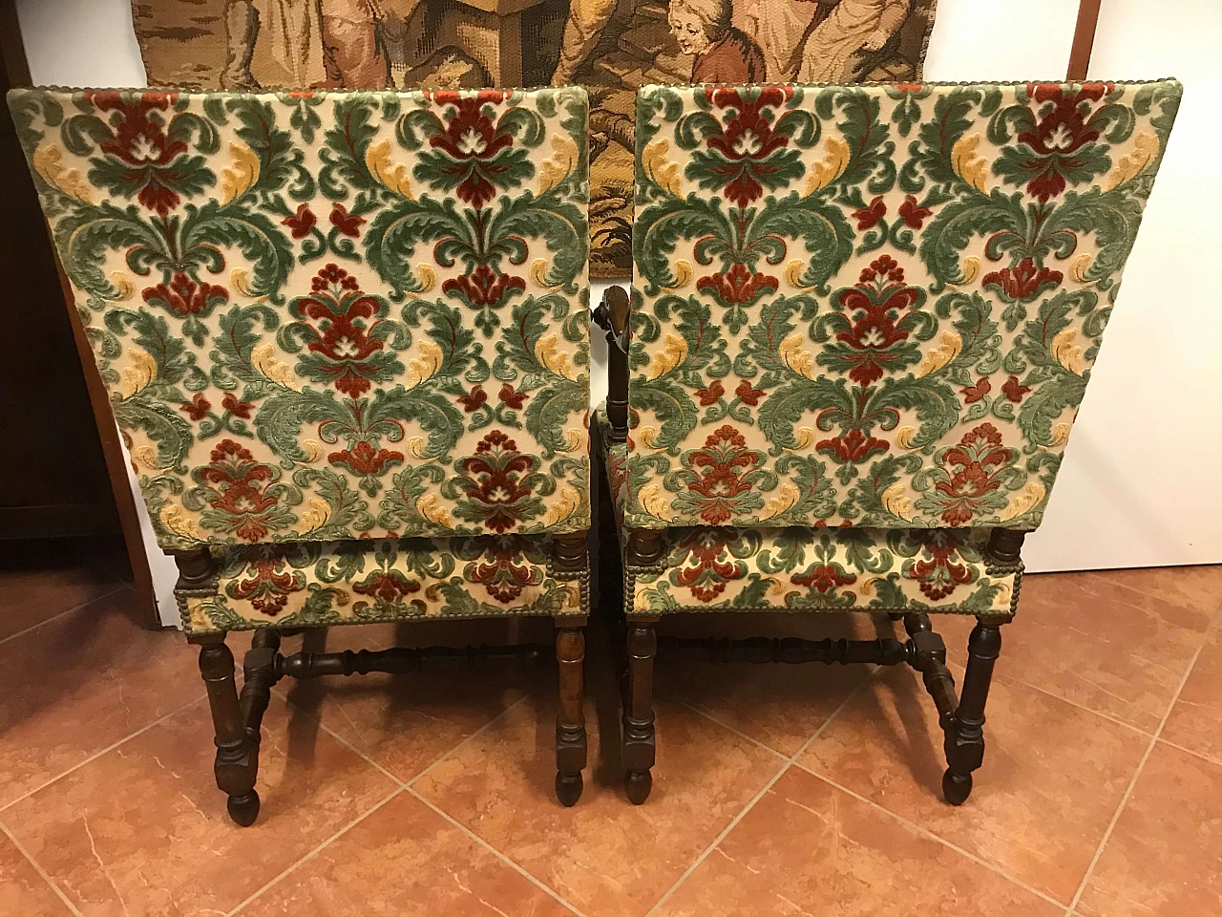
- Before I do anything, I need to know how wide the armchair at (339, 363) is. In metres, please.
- About 0.6 metres
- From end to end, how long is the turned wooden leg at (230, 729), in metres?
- About 0.3 metres
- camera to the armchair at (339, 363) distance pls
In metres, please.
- About 1.5 metres
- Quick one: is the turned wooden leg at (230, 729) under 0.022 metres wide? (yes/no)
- No
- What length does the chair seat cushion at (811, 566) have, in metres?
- About 0.6 metres
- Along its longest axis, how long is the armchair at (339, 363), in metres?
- About 1.0 metres
